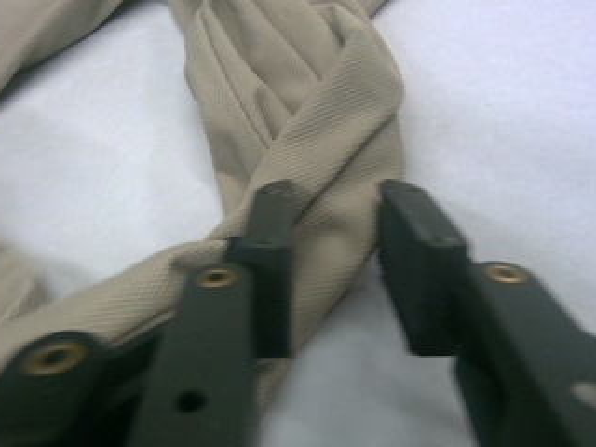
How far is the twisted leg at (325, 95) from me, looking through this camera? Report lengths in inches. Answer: 4.7
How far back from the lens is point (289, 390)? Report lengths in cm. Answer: 10.4
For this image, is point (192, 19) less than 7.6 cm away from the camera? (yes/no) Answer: No.
